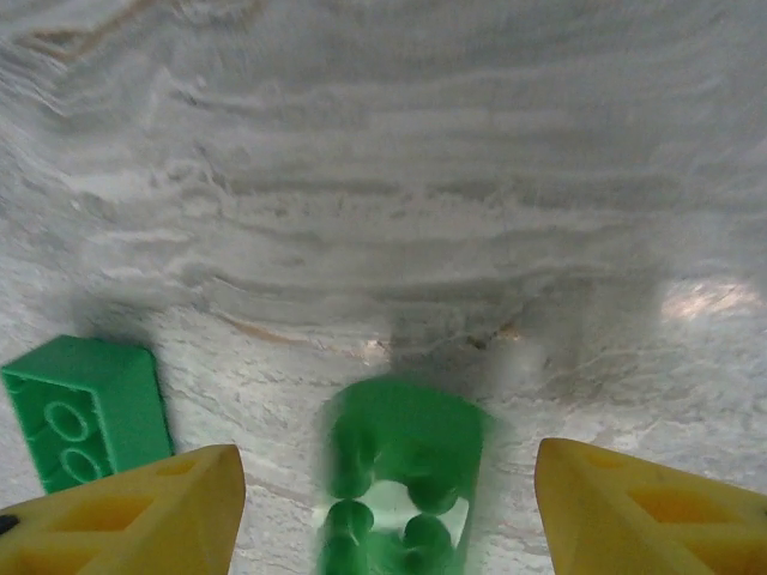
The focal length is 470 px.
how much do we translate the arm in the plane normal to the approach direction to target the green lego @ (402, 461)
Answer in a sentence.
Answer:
Go 0.1 inches right and 0.1 inches up.
